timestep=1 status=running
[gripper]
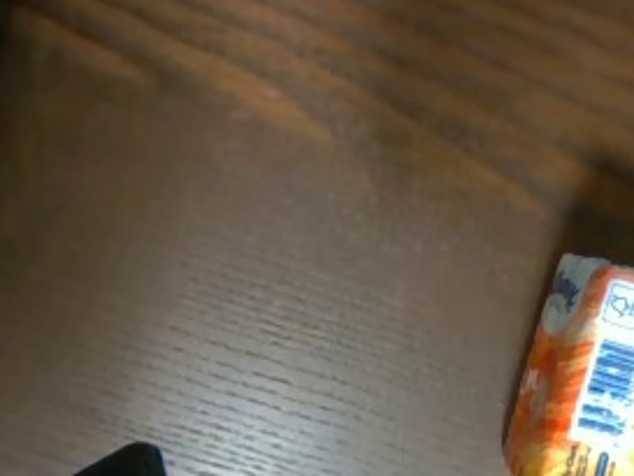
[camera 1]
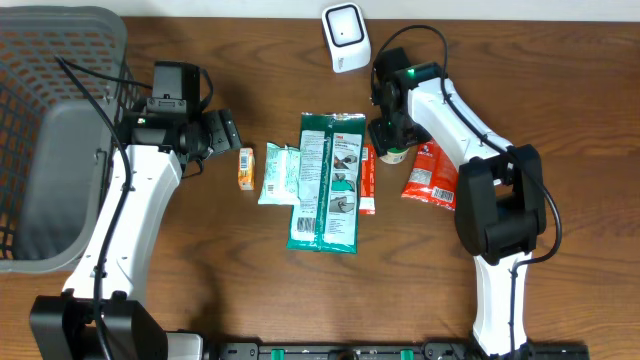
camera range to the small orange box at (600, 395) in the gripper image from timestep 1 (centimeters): 19.3
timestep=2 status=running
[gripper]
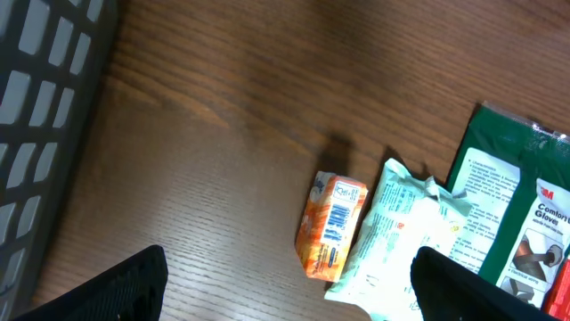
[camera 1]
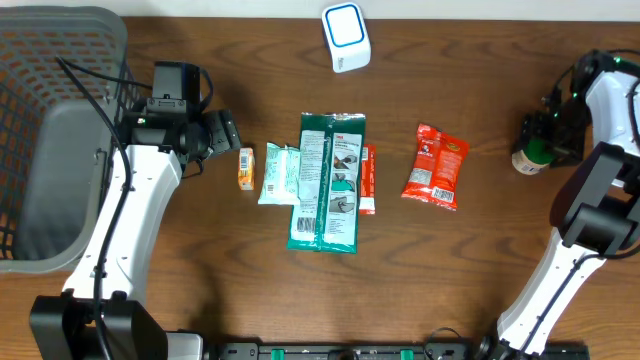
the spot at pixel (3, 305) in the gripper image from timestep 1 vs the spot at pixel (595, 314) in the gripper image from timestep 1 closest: spot at pixel (595, 314) in the gripper image from timestep 1
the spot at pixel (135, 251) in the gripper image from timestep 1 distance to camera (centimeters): 26.0
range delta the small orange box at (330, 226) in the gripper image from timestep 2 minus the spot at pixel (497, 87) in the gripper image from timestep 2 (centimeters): -6.7
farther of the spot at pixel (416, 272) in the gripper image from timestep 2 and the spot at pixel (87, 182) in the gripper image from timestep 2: spot at pixel (87, 182) in the gripper image from timestep 2
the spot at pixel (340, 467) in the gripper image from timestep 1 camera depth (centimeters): 25.5
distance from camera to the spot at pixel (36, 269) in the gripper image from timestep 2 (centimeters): 22.8
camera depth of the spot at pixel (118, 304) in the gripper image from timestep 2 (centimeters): 7.0
